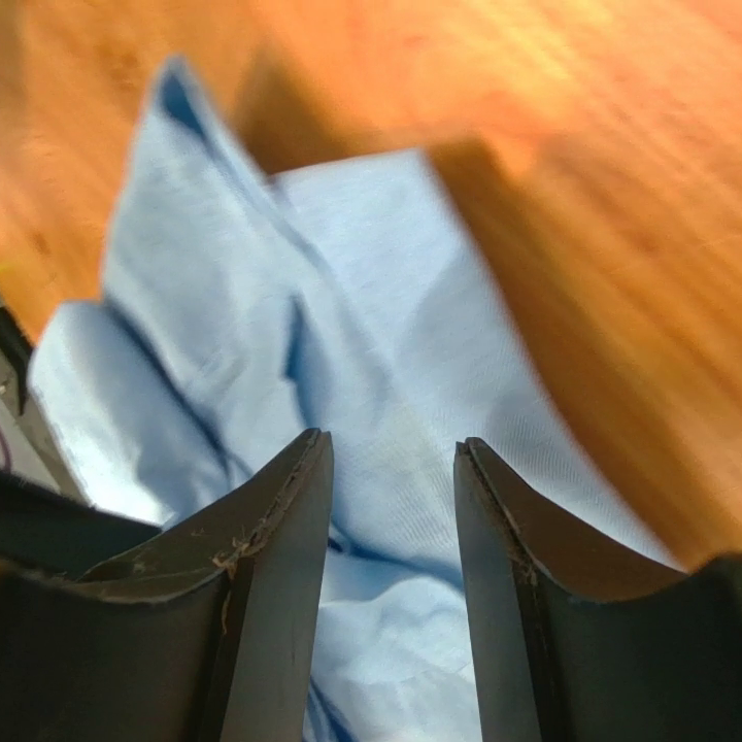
> Q: how far are the fingertips from the blue cloth located at [302, 312]?
~72 mm
